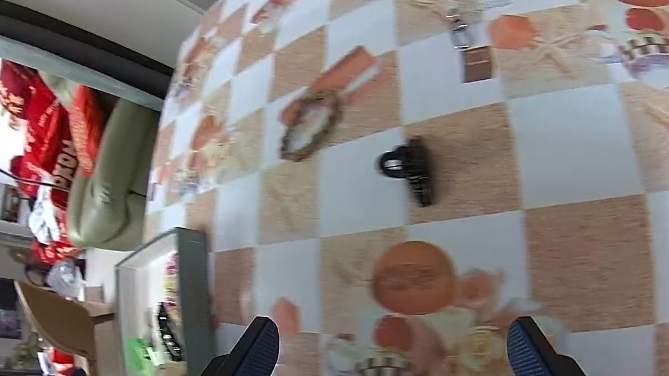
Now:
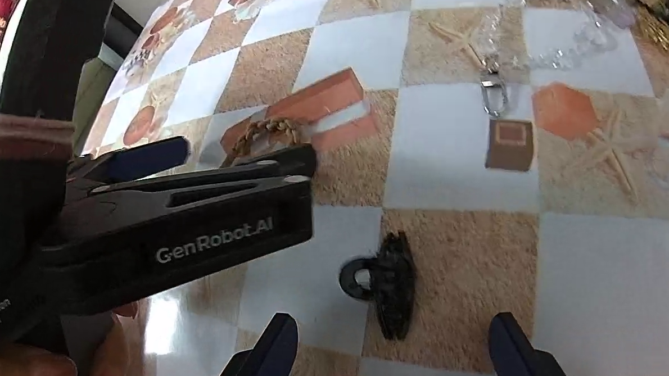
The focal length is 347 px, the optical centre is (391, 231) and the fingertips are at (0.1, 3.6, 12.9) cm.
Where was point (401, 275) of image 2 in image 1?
[423, 163]
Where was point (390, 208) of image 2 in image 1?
[407, 124]
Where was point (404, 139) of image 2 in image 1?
[408, 80]
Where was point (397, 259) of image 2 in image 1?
[418, 154]
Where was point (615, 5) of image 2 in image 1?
out of view
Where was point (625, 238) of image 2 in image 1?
[572, 102]
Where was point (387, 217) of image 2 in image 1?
[406, 130]
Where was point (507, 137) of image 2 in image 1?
[474, 60]
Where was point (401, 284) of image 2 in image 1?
[424, 169]
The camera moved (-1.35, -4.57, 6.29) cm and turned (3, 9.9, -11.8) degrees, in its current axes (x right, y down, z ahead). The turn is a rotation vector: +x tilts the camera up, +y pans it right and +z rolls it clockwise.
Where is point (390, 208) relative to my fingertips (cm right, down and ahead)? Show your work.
Same point in image 1: (407, 124)
Lens distortion: too large to triangulate
Depth by eye ≈ 14.8 cm
Right of the camera = (x - centre x) · depth / focal length = (390 - 391) · 14.8 / 347 = 0.0 cm
Down from the camera = (y - centre y) · depth / focal length = (208 - 231) · 14.8 / 347 = -1.0 cm
From the fingertips = (right, down, depth) - fingertips = (0.0, -1.0, 14.8) - (0.1, 3.6, 12.9) = (-0.1, -4.6, 1.9) cm
Between the fingers? no
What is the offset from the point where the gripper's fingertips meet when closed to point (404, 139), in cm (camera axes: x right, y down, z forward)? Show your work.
Same point in image 1: (408, 80)
Lens distortion: too large to triangulate
Depth by eye ≈ 15.5 cm
Right of the camera = (x - centre x) · depth / focal length = (404 - 391) · 15.5 / 347 = 0.6 cm
Down from the camera = (y - centre y) · depth / focal length = (139 - 231) · 15.5 / 347 = -4.1 cm
From the fingertips = (right, down, depth) - fingertips = (0.6, -4.1, 15.5) - (0.1, 3.6, 12.9) = (0.5, -7.7, 2.6) cm
Between the fingers? no
